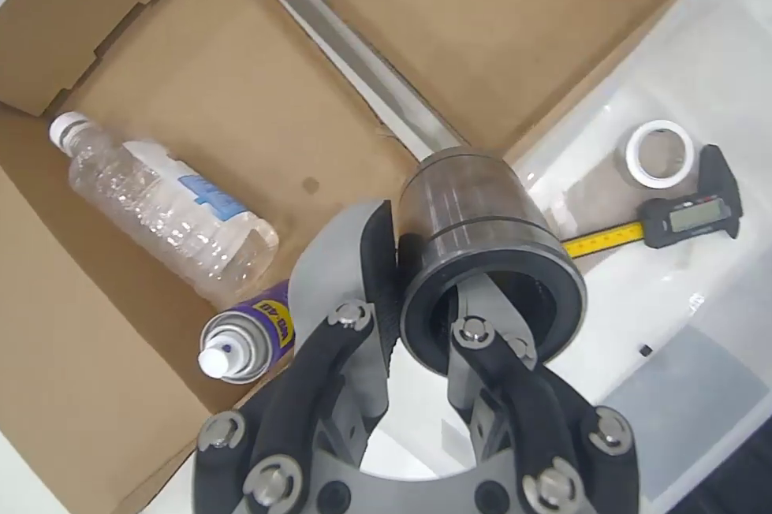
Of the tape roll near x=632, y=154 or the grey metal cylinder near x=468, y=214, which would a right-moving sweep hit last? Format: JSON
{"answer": "the tape roll"}
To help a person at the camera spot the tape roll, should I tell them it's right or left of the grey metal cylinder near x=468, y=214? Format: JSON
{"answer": "right"}
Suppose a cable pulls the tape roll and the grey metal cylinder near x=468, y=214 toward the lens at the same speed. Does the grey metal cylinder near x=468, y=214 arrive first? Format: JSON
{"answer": "yes"}
